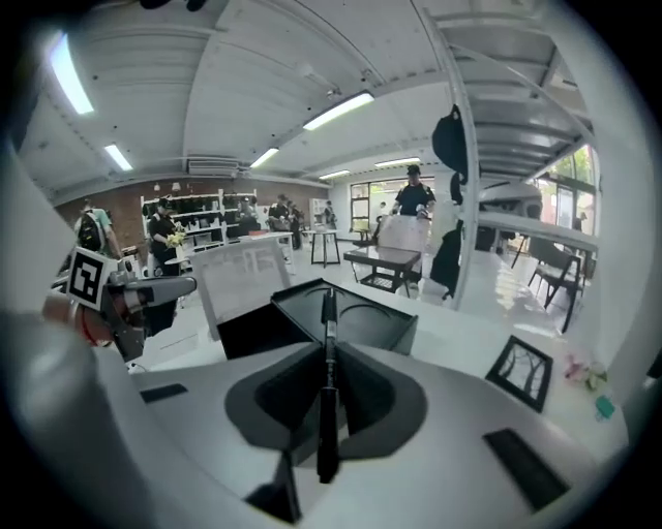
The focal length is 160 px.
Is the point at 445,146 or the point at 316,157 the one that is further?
the point at 316,157

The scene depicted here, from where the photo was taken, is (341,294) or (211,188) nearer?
(341,294)

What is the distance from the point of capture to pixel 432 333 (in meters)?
0.29

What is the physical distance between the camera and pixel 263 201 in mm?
4447

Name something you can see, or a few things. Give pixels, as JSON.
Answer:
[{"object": "thin pen", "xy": [327, 310]}]

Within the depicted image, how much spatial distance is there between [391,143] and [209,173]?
4.84 metres

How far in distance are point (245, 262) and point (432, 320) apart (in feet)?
2.68

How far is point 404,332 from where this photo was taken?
0.20 metres

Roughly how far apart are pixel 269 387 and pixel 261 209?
5.22m

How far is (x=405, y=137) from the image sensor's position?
280.3 centimetres

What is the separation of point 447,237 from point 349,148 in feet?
14.20

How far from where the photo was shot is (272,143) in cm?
294.4

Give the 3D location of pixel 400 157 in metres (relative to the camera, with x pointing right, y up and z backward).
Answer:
(1.880, 3.068, -3.690)

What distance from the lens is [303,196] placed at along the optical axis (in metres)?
5.35

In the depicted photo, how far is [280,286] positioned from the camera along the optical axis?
834mm

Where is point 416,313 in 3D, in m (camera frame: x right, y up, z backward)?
(0.211, -0.124, -0.365)

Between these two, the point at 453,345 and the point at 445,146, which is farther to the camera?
the point at 445,146

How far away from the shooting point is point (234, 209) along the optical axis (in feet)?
12.39
